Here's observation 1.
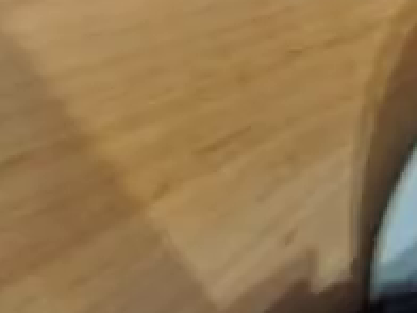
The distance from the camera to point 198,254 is 137 mm.
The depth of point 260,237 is 150 mm.
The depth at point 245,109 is 141 mm.
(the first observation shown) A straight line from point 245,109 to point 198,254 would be 27 mm long.
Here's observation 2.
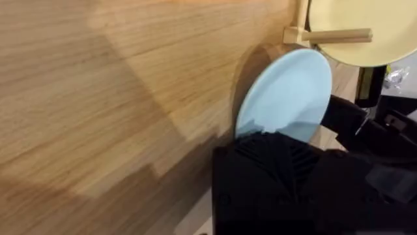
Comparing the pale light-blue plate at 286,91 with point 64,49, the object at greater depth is the pale light-blue plate at 286,91.
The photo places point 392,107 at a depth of 1956 mm.
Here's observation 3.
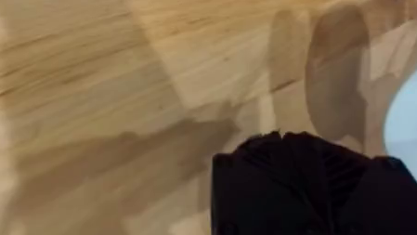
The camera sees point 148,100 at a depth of 179 mm.
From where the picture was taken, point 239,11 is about 200 mm away.
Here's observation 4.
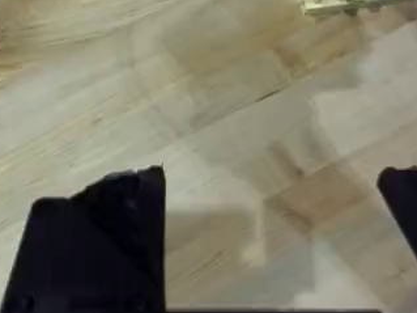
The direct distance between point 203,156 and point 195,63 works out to 99 mm.
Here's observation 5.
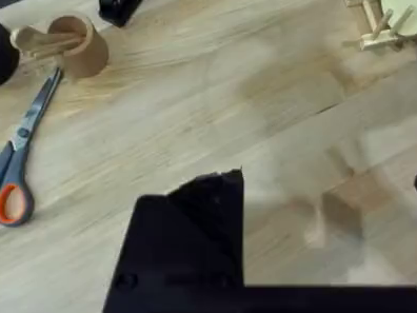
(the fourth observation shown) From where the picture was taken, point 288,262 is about 460 mm away.
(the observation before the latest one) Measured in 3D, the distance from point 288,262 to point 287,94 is 167 mm.
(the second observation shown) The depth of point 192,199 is 162 mm.
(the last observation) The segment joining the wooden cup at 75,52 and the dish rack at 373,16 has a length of 378 mm.
